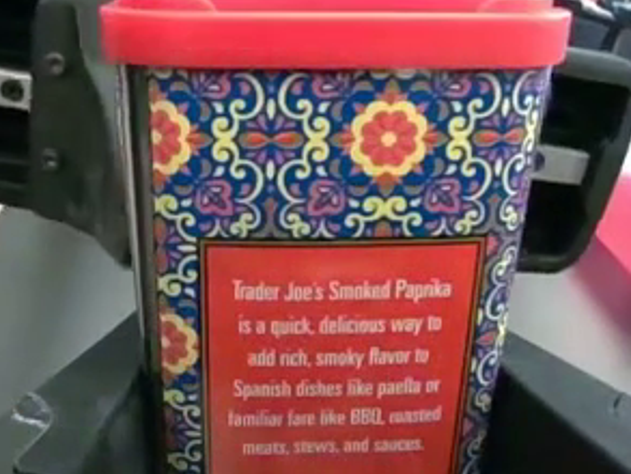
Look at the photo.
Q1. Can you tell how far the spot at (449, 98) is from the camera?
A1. 7.2 cm.

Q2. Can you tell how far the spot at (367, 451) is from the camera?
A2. 8.4 cm.

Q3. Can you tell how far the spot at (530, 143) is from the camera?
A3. 7.6 cm.

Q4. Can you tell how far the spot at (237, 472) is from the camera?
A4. 8.3 cm.

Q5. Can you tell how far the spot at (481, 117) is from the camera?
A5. 7.3 cm.

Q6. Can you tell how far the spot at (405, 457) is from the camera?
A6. 8.5 cm.

